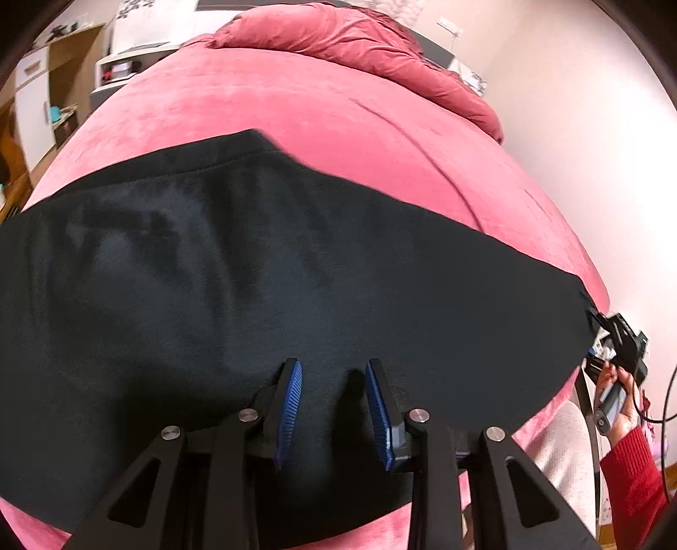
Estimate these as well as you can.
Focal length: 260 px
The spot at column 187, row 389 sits 3.6 in from the camera.
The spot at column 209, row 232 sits 5.0 in from the camera.
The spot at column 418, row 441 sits 2.6 in from the camera.
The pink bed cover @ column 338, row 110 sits 12.1 in from the camera.
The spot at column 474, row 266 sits 7.6 in from the camera.
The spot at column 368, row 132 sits 11.4 in from the camera.
